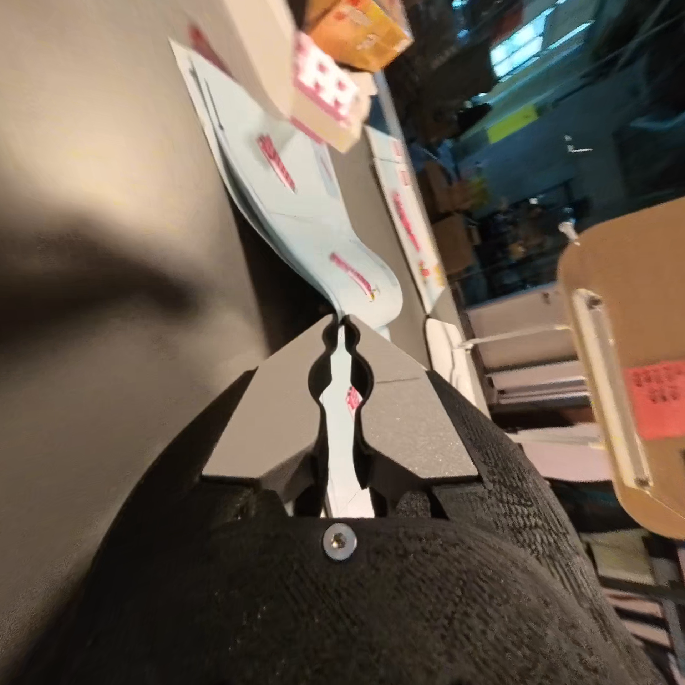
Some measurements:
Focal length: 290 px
Input: If I'm looking through this camera, how far away is the point at (541,182)? Measure in m.
Output: 4.01
Input: If I'm looking through this camera, how far away is the open light-blue instruction booklet seen at (315,229)? Measure in m.
Output: 0.20
Input: If I'm looking through this camera, how far away is the point at (536,377)? Measure in m.
Output: 3.74
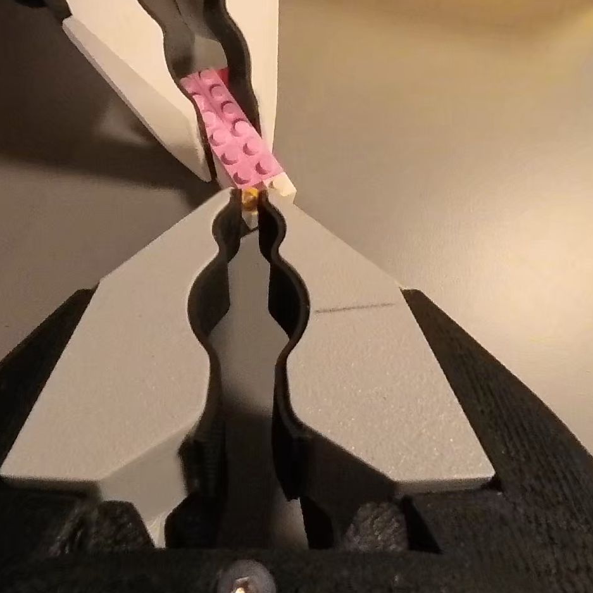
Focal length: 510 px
Input: If I'm looking through this camera, how far away is the table seen at (565,158)? Measure in m.
Output: 0.20
Input: If I'm looking through this camera, how far away is the point at (355,462)? Measure in m.
Output: 0.07
Input: If I'm looking through this camera, how far away is the point at (387,101)? Measure in m.
Output: 0.19
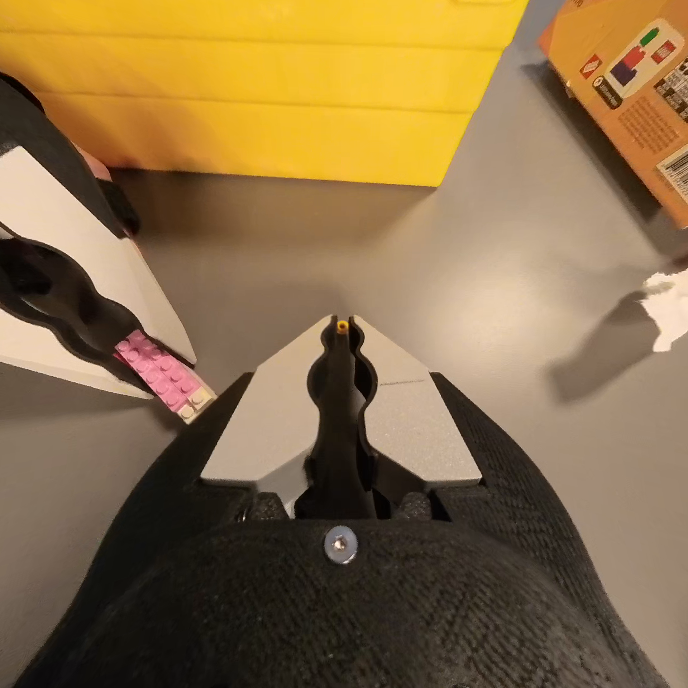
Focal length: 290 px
Input: If I'm looking through this camera, how far away is the yellow bin seen at (260,93)? Measure in m.
Output: 0.15
Input: If I'm looking through this camera, how far away is the white torn paper seen at (666,316)? Measure in m.
Output: 0.16
Input: If I'm looking through this camera, how far away is the orange box seen at (632,111)? Measure in m.
Output: 0.18
